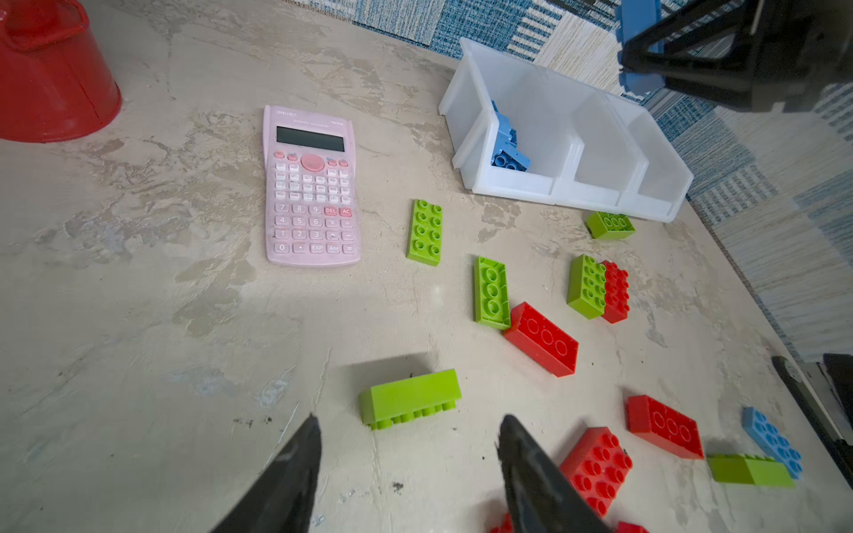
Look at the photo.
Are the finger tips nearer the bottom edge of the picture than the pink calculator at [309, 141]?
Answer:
yes
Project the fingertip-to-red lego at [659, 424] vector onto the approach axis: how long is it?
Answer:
about 12.0 cm
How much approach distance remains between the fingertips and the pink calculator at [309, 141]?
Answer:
about 23.7 cm
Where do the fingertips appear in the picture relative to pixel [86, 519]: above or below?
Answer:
above
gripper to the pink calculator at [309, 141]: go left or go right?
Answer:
left
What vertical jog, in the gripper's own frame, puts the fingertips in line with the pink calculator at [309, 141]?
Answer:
up by 5.2 cm
